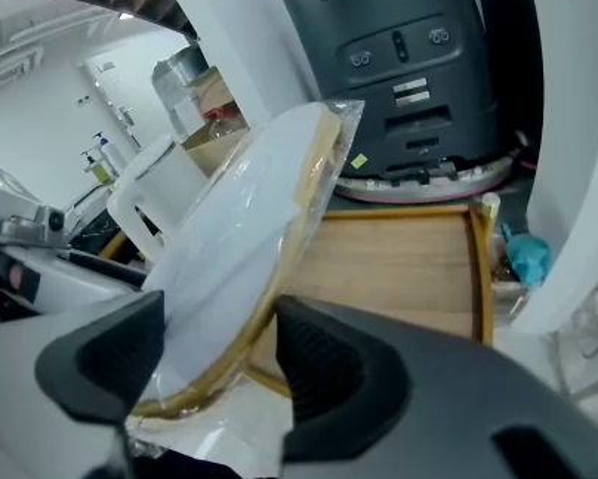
Operator: which of the spot at x=120, y=64 and the dark appliance seen at x=381, y=18 does the camera see from farther away
Robot: spot at x=120, y=64
Operator: I need to know: is the spot at x=181, y=74 over 300 centimetres from the camera?
Robot: no
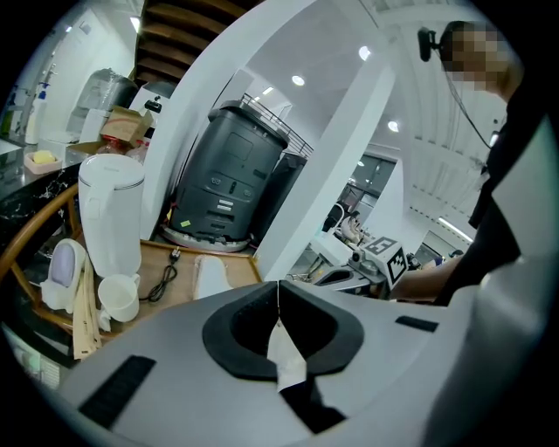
Operator: which of the dark machine seen at x=225, y=178 and the slippers seen at x=210, y=274 does the camera see from farther away
Robot: dark machine
Operator: I need to know: is the spot at x=306, y=264 over 260 centimetres from the camera?
Robot: no
